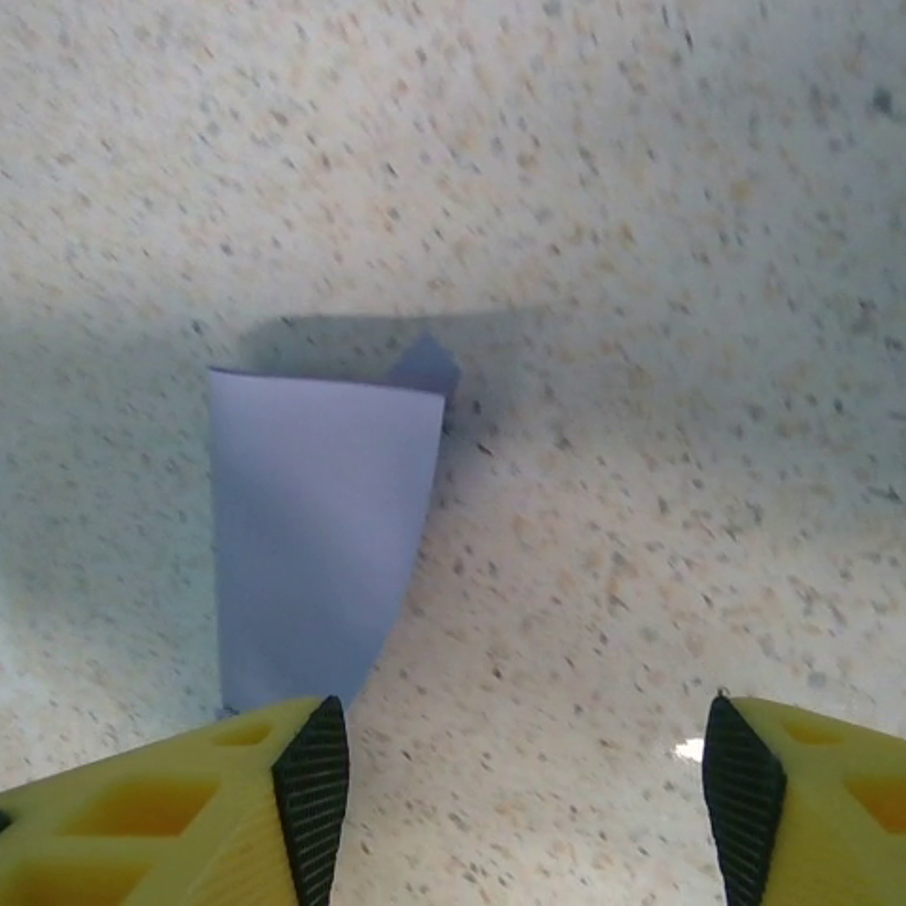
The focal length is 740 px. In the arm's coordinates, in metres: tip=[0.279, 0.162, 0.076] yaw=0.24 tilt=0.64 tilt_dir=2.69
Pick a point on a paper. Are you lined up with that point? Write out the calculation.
Paper: at (325, 463)
Going straight down, the gripper lands at: (693, 606)
Error right in the image ~ -0.087 m
Error up in the image ~ 0.028 m
Image right, in the arm's axes = (cos(yaw), sin(yaw)) = (cos(0.24), sin(0.24)) = (0.971, 0.238)
Image up, in the arm's axes = (-sin(yaw), cos(yaw)) = (-0.238, 0.971)
Move = error right * image right + error up * image up = -0.087 * (0.971, 0.238) + 0.028 * (-0.238, 0.971) = (-0.091, 0.006) m
Target = tip + move = (0.279, 0.162) + (-0.091, 0.006) = (0.188, 0.168) m
Length of the move = sqrt((-0.091)**2 + 0.006**2) = 0.091 m
Lined up (within 0.02 m)? 0.091 >= 0.02, so no
